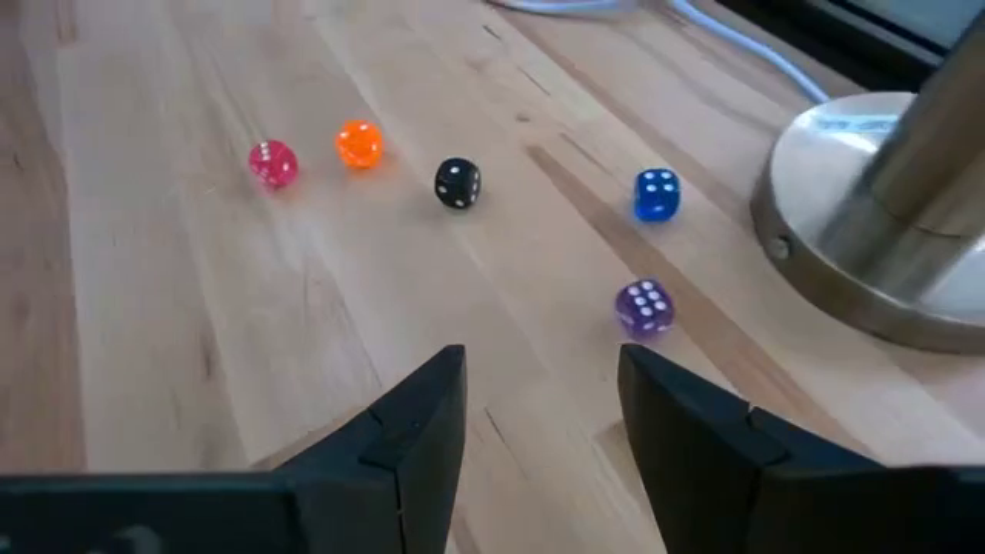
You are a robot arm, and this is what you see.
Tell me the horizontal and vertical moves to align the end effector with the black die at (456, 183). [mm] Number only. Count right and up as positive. -29, +22
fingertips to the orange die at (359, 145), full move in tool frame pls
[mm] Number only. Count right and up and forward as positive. -71, +34, +117
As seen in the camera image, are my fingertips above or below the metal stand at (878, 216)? below
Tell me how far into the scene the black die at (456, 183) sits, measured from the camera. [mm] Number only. 189
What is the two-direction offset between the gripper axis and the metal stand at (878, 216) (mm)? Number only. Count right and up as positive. +108, +19
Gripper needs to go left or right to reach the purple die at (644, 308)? right
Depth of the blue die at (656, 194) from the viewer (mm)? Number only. 178
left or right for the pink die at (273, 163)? left
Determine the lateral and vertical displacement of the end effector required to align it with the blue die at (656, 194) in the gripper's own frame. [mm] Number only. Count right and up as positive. +44, +21
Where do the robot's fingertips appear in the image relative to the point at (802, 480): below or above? above
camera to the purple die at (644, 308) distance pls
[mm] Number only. 152
